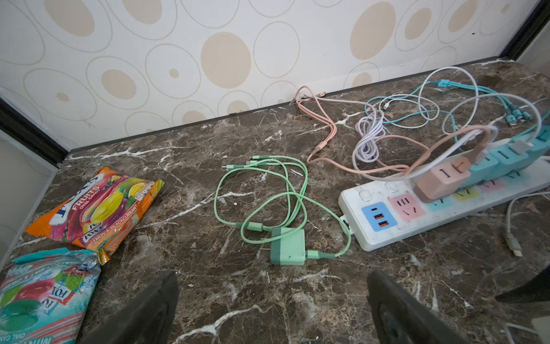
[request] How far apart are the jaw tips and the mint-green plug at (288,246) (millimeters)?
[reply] Distance is 160 mm.
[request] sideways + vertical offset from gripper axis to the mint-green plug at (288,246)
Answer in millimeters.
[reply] Go 23 mm to the right and 104 mm down.
